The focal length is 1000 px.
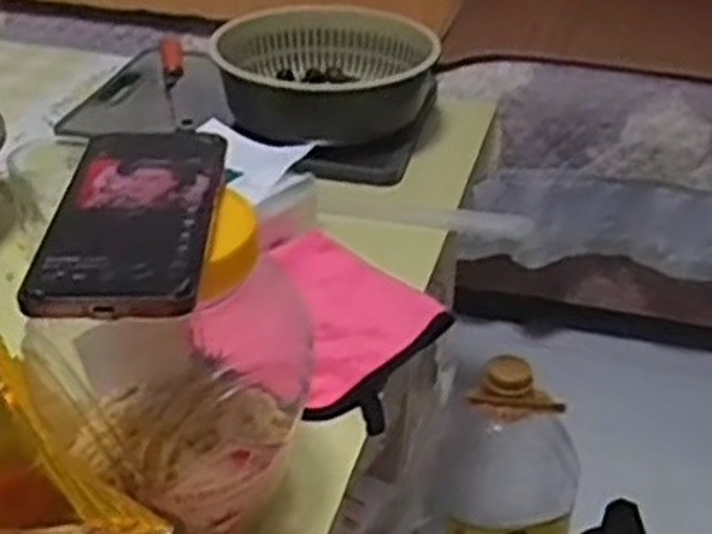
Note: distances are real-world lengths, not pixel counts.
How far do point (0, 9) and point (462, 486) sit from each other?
3.438 ft

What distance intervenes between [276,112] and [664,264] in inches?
27.37

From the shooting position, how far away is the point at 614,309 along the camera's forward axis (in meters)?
1.512

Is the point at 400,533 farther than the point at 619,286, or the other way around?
the point at 619,286

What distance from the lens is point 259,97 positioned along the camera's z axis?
0.958 meters

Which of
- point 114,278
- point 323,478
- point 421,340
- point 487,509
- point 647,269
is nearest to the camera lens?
point 114,278

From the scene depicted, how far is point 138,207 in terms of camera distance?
18.77 inches

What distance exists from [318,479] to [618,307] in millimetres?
988

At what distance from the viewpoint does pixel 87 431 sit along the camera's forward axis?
1.814 ft

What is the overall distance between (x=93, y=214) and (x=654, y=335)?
122.2 centimetres

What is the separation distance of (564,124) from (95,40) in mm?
744

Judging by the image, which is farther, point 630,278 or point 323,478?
point 630,278

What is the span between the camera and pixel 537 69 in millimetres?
1346

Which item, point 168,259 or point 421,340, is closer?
point 168,259

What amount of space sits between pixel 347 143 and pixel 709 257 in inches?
26.35

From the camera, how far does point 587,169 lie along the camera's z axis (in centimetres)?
132.5

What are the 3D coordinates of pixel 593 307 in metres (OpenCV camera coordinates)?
(0.360, 0.061, 1.511)

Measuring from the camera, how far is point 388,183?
925 mm

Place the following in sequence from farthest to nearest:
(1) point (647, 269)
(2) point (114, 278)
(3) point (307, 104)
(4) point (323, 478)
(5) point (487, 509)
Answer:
(1) point (647, 269) > (5) point (487, 509) > (3) point (307, 104) > (4) point (323, 478) > (2) point (114, 278)

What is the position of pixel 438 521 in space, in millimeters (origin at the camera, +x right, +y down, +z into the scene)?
(90, 275, 1080)

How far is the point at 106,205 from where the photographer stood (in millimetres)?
480

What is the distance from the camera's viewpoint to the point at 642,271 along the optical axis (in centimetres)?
143.8

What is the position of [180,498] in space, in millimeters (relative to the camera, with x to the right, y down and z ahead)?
(-88, 116, 498)
